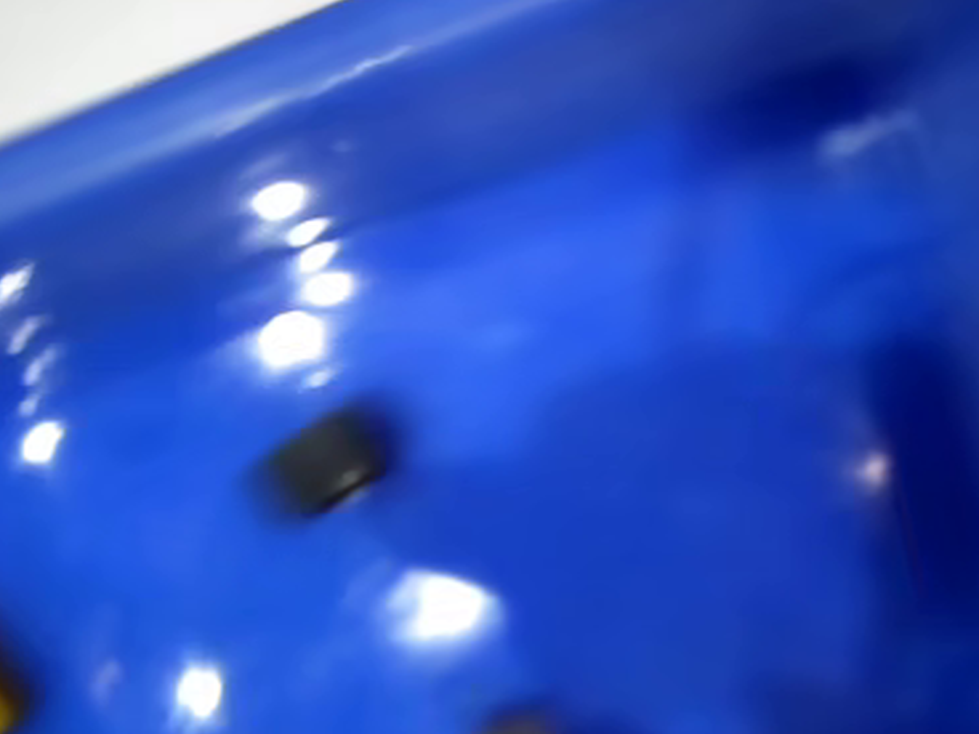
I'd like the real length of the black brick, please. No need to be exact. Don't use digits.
two centimetres

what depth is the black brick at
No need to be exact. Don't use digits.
fifteen centimetres

